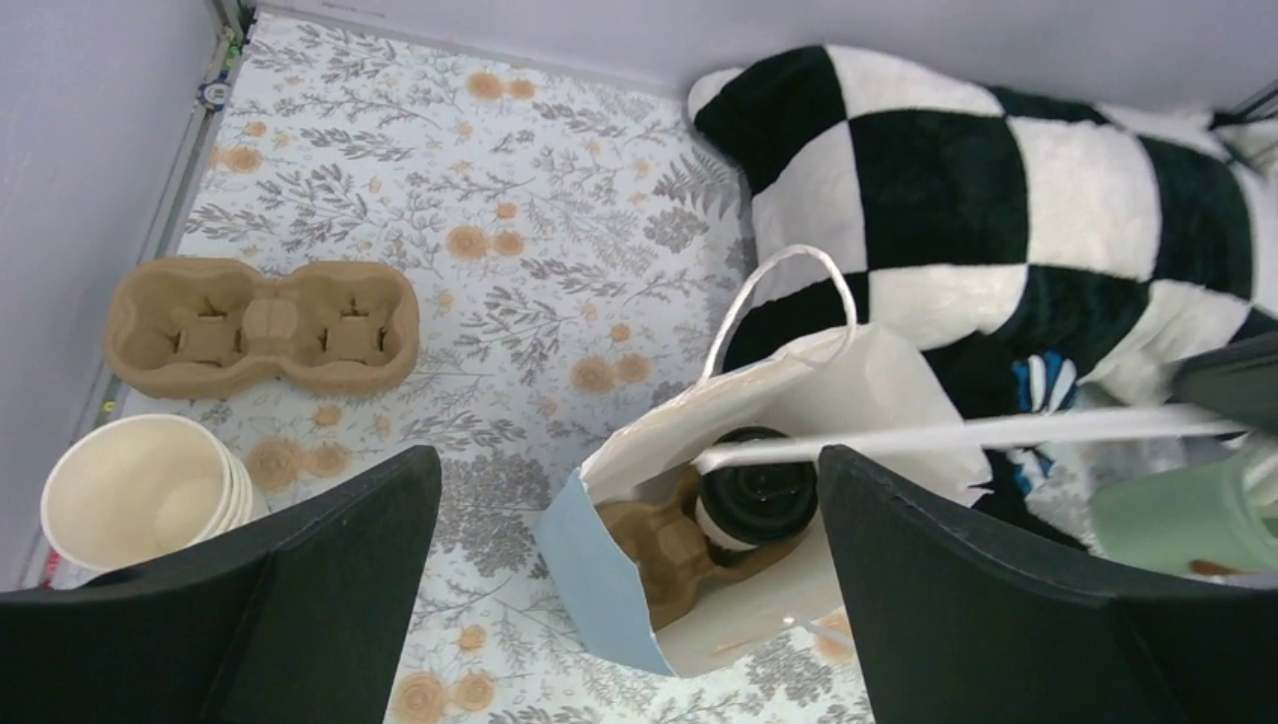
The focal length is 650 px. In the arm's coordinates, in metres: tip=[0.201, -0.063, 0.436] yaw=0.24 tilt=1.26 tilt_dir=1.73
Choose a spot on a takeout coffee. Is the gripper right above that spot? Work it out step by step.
Takeout coffee: at (761, 506)
Going straight down, the gripper lands at: (508, 577)
Error right in the image ≈ 0.164 m
Error up in the image ≈ 0.041 m
Image right, in the arm's axes = (cos(yaw), sin(yaw)) = (cos(0.24), sin(0.24)) = (0.971, 0.238)
Image up, in the arm's axes = (-sin(yaw), cos(yaw)) = (-0.238, 0.971)
Move = error right × image right + error up × image up = 0.164 × (0.971, 0.238) + 0.041 × (-0.238, 0.971) = (0.149, 0.079) m
New position = tip + move = (0.201, -0.063) + (0.149, 0.079) = (0.350, 0.016) m
Distance to move = √(0.149² + 0.079²) = 0.169 m
Lined up (within 0.02 m)? 0.169 ≥ 0.02, so no
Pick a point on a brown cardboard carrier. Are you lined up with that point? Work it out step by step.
Brown cardboard carrier: at (671, 552)
Going straight down, the gripper lands at: (508, 577)
Error right in the image ≈ 0.127 m
Error up in the image ≈ 0.018 m
Image right, in the arm's axes = (cos(yaw), sin(yaw)) = (cos(0.24), sin(0.24)) = (0.971, 0.238)
Image up, in the arm's axes = (-sin(yaw), cos(yaw)) = (-0.238, 0.971)
Move = error right × image right + error up × image up = 0.127 × (0.971, 0.238) + 0.018 × (-0.238, 0.971) = (0.119, 0.048) m
New position = tip + move = (0.201, -0.063) + (0.119, 0.048) = (0.320, -0.015) m
Distance to move = √(0.119² + 0.048²) = 0.128 m
Lined up (within 0.02 m)? 0.128 ≥ 0.02, so no
